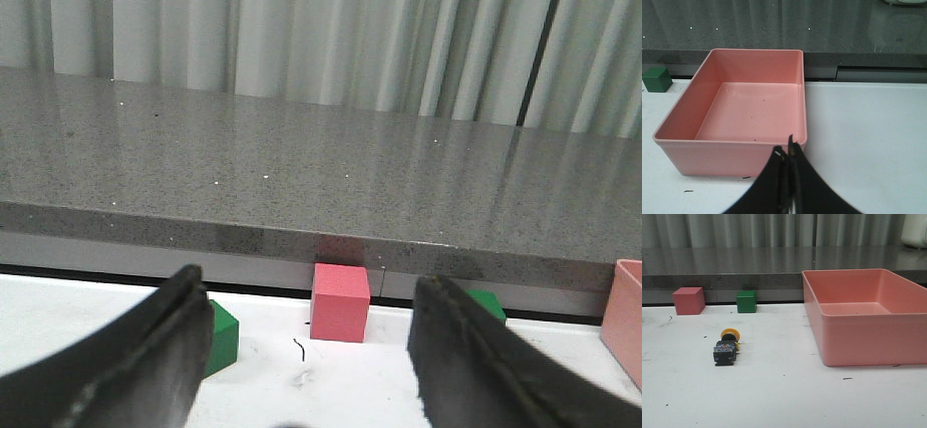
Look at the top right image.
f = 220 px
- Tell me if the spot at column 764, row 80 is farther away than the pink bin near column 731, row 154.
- Yes.
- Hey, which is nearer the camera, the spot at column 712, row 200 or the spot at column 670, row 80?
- The spot at column 712, row 200.
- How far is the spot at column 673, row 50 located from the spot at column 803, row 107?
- 0.417 m.
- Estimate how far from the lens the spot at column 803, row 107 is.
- 0.391 m.
